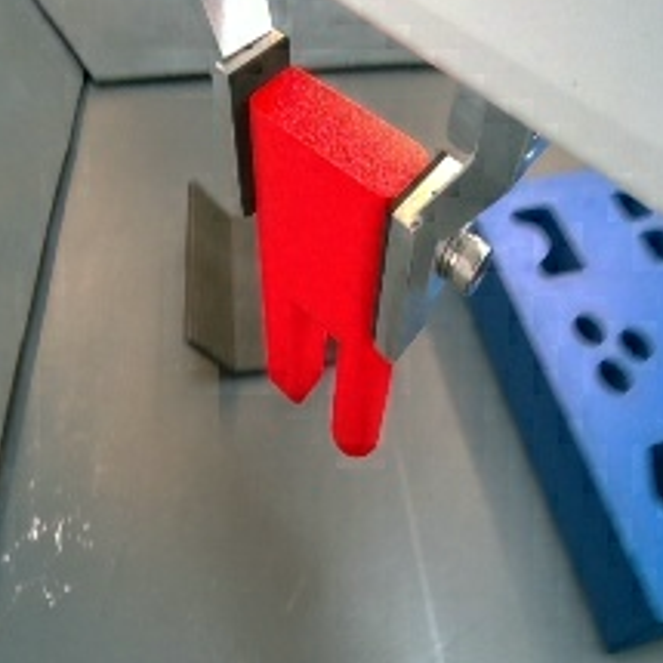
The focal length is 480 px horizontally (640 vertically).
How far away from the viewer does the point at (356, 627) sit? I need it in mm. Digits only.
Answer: 258
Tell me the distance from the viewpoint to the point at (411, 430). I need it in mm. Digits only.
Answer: 319
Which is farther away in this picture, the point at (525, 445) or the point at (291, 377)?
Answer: point at (525, 445)
